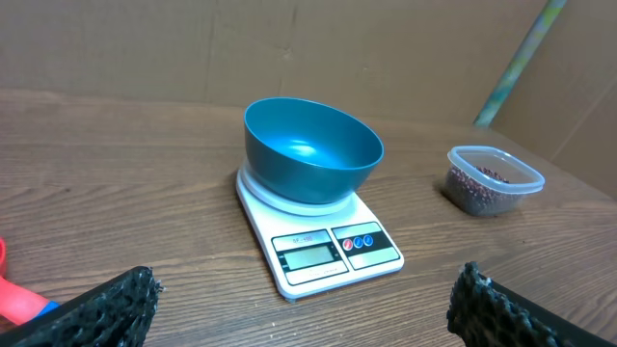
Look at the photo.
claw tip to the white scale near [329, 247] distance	9 inches.
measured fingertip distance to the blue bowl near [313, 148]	14 inches.
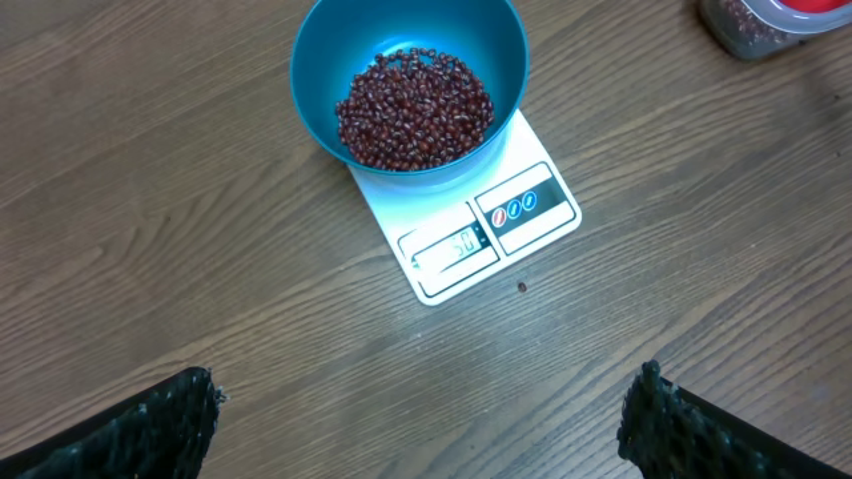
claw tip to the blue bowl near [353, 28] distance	13 inches.
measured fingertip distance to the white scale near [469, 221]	11 inches.
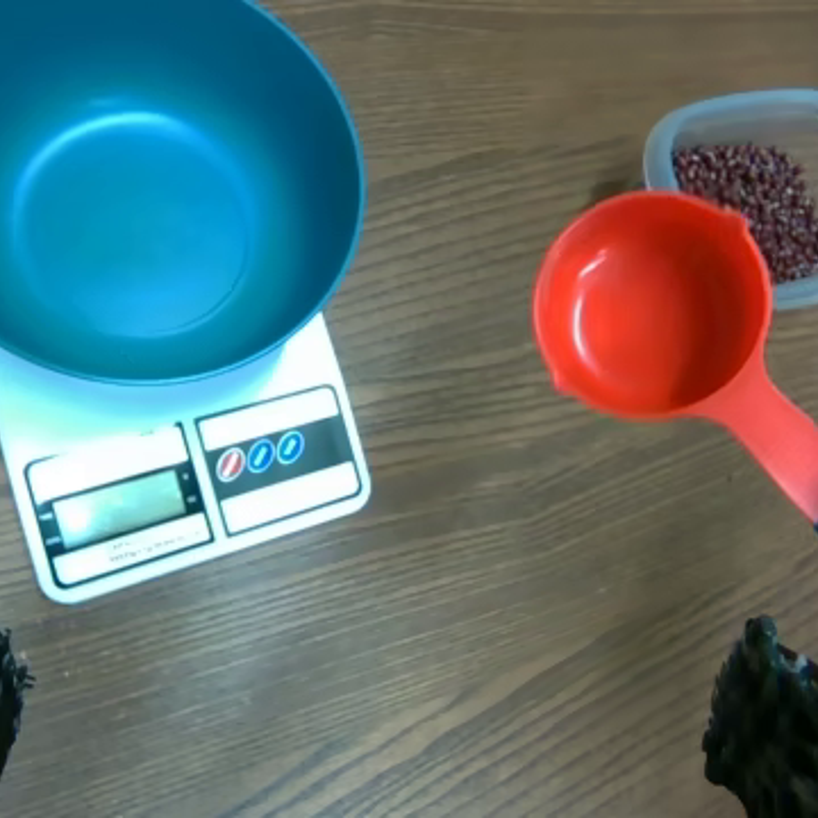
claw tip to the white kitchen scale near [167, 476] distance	10 inches.
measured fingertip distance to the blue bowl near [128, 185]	12 inches.
